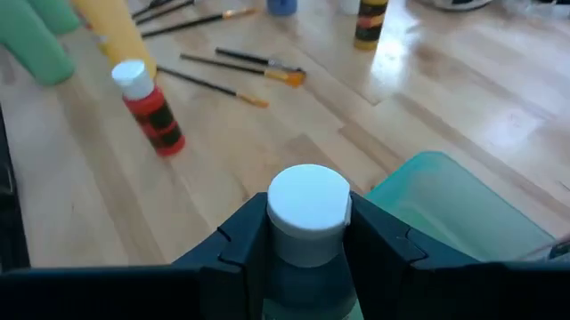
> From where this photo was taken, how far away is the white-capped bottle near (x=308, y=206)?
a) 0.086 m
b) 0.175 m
a) 0.086 m
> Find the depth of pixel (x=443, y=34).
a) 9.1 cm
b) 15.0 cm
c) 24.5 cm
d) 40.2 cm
d) 40.2 cm
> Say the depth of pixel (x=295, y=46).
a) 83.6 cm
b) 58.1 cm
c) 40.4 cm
c) 40.4 cm
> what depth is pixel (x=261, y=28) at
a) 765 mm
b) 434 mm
b) 434 mm
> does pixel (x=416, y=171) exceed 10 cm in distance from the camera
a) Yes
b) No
a) Yes
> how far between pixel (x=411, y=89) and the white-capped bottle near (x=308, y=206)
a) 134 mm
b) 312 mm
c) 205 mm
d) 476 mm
b) 312 mm
